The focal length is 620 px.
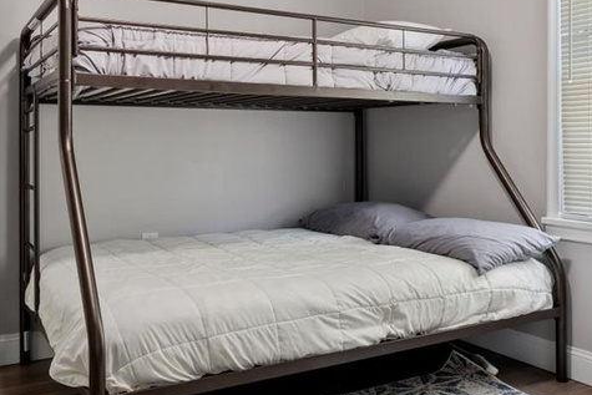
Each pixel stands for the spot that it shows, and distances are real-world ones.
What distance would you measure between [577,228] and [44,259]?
7.66 feet

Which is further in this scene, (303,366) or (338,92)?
(338,92)

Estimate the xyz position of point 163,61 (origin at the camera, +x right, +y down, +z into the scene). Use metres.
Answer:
(-0.50, -0.51, 2.28)

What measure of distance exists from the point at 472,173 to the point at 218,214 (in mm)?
1418

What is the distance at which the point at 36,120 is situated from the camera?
278 cm

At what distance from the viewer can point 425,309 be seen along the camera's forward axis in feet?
7.86

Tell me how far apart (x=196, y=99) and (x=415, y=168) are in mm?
1391

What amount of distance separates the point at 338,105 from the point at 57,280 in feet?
6.29

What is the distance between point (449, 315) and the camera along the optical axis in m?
2.46

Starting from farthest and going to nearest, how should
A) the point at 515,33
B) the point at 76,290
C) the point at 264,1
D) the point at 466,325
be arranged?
the point at 264,1, the point at 515,33, the point at 466,325, the point at 76,290

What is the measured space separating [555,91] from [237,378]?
192cm

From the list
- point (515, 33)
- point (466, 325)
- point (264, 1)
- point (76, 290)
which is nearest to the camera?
point (76, 290)

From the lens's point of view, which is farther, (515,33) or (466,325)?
(515,33)

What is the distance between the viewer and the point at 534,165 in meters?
2.98

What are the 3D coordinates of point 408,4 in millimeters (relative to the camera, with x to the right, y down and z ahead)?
(674, -1171, 3664)

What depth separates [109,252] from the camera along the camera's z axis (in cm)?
281

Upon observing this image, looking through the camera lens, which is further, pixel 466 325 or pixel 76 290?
pixel 466 325

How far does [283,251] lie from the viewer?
112 inches

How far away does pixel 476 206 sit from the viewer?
3.26 meters

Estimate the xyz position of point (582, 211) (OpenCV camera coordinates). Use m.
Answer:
(1.27, 0.05, 2.80)

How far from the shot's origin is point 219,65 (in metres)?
2.37

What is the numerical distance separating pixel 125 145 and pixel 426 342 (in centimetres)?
183

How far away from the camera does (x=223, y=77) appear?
2381 millimetres
